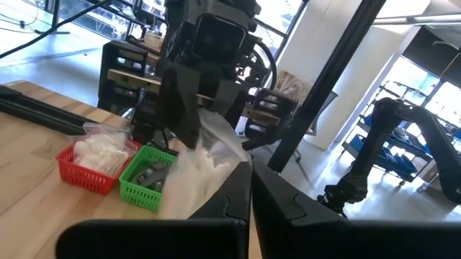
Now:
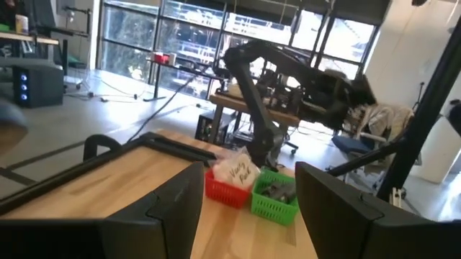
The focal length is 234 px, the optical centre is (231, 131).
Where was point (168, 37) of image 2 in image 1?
out of view
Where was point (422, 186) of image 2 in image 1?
[312, 152]
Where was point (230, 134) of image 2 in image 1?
hidden
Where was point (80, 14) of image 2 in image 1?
out of view
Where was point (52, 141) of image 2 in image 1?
out of view
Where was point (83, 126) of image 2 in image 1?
out of view
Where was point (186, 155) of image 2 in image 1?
[49, 121]
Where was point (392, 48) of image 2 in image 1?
[314, 26]
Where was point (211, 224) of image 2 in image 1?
[56, 220]
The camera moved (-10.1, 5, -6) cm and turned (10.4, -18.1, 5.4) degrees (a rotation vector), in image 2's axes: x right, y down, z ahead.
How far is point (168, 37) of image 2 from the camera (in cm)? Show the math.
Match in image 1: out of view, so can't triangulate
Depth by eye ≈ 478.8 cm
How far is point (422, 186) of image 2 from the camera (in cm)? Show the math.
Match in image 1: (312, 152)
Lens distortion: small
Without the rotation = (312, 152) rotated by (-10.4, 18.1, -5.4) degrees = (418, 191)
Parallax in y = 191 - 186 = 5 px, too small to triangulate
Depth by eye ≈ 344.7 cm
